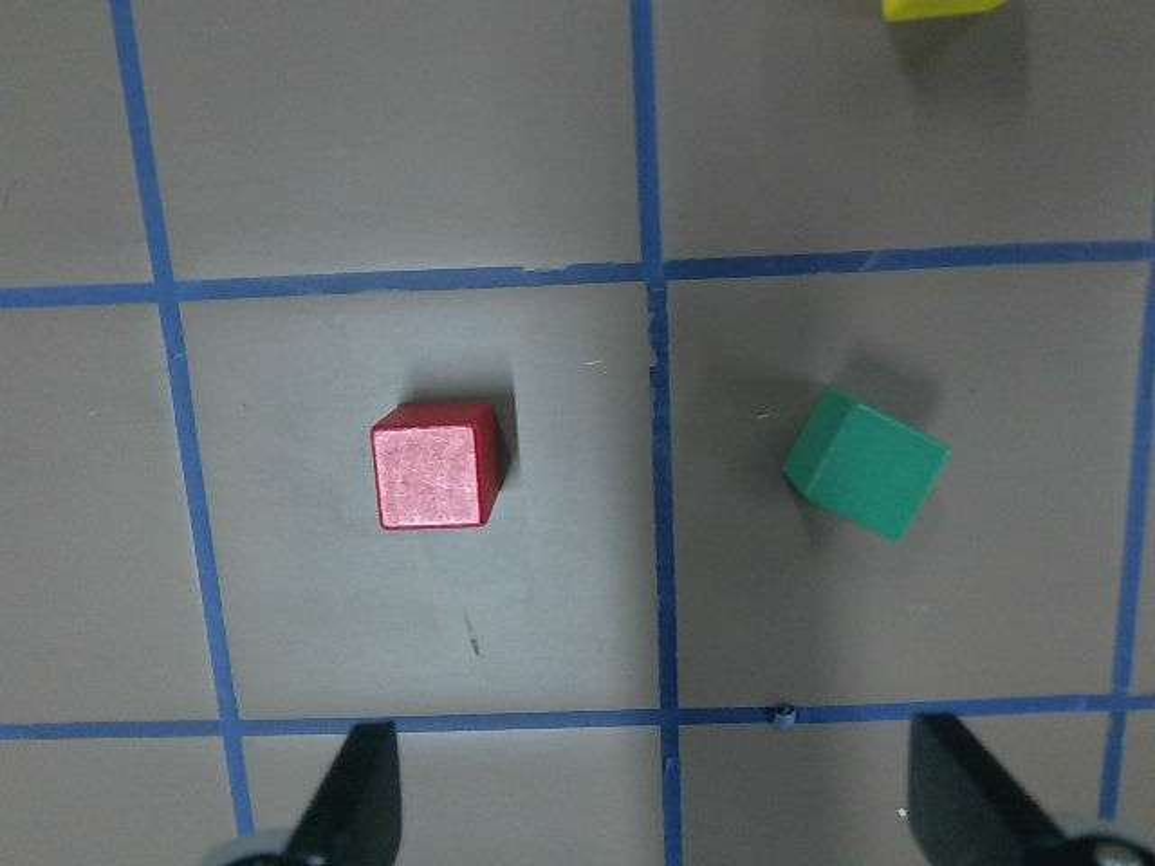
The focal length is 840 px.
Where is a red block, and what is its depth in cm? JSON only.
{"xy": [435, 450], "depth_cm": 37.2}
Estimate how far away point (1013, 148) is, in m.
0.389
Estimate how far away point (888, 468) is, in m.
0.370
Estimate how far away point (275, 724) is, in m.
0.461
